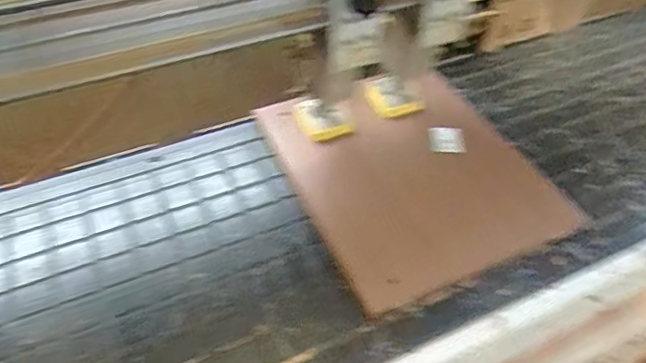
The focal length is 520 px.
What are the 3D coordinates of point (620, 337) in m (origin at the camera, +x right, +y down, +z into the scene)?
(0.591, 0.310, 1.037)

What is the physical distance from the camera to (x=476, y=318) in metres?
0.70

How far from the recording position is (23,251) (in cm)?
79.2

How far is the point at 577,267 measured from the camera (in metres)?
0.77

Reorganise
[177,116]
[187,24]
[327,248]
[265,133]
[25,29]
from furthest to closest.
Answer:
1. [177,116]
2. [265,133]
3. [327,248]
4. [187,24]
5. [25,29]

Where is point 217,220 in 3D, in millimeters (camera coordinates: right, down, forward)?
(-168, 62, 835)

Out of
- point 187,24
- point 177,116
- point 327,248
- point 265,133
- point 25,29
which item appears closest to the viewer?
point 25,29

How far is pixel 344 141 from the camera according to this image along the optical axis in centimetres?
92.4

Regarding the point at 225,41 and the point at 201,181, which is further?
the point at 201,181

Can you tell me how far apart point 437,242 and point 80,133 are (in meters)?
1.52

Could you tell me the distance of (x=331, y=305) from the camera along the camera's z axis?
70.9 cm

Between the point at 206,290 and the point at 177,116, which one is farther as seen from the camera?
the point at 177,116

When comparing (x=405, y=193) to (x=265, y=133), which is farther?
(x=265, y=133)

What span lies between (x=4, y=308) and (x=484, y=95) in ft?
3.03

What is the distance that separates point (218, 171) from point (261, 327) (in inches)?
12.68

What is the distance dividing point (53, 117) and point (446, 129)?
56.36 inches

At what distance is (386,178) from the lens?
34.57 inches

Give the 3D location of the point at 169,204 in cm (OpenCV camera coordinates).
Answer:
(-24.9, 3.7, 84.8)

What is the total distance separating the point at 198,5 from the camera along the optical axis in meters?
0.66

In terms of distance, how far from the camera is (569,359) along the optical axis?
997 millimetres

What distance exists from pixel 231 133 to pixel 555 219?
0.58 meters

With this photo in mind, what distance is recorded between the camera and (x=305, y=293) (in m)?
0.72

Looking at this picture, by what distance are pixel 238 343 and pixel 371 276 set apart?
7.94 inches
